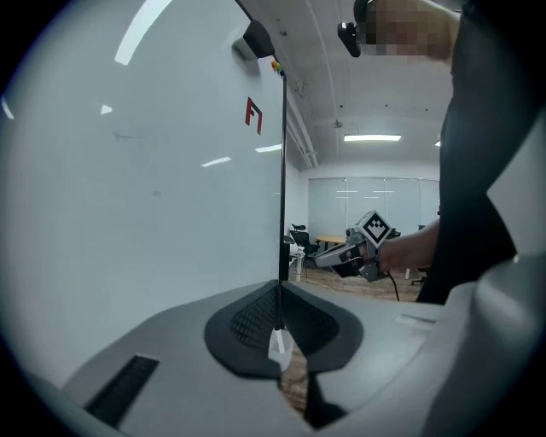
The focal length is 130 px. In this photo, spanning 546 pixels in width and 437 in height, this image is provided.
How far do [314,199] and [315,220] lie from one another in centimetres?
59.2

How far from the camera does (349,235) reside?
1.049 ft

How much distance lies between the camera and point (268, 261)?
0.872 ft

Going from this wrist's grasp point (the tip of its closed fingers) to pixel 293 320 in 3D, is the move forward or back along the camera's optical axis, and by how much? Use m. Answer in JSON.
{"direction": "back", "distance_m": 0.028}

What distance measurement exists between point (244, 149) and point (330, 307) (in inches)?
8.19

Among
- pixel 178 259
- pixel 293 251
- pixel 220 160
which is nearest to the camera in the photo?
pixel 178 259

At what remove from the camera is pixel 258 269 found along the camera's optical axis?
0.748 ft

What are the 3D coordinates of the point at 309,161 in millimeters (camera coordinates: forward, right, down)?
(3183, 919, -1475)

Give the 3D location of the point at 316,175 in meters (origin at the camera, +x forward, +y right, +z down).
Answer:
(3.425, 1.193, -1.185)

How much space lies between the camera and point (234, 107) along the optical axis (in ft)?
0.481

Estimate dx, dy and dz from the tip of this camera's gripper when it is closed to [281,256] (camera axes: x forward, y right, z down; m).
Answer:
(0.216, 0.012, 0.048)

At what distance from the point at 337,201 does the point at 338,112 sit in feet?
7.237

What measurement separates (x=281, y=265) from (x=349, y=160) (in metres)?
3.789

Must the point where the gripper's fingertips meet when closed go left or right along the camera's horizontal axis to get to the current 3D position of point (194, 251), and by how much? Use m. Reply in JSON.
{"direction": "left", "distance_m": 0.088}

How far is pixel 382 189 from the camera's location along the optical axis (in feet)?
9.020

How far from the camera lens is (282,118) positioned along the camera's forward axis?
31.3 centimetres

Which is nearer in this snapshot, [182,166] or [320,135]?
[182,166]

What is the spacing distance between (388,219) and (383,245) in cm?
363.8

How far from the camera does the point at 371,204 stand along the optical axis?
113.16 inches

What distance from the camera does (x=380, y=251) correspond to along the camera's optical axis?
0.784 feet

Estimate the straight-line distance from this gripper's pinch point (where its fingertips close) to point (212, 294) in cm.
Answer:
9.2

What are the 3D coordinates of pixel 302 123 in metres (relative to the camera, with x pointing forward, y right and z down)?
(1.815, 0.459, -1.548)

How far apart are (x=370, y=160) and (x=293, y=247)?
10.830ft

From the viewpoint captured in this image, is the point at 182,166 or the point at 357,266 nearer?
the point at 182,166

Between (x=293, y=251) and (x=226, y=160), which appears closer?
(x=226, y=160)

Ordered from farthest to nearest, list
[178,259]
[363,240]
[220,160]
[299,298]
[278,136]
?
[278,136] > [363,240] > [220,160] > [178,259] > [299,298]

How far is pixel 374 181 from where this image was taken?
2833 millimetres
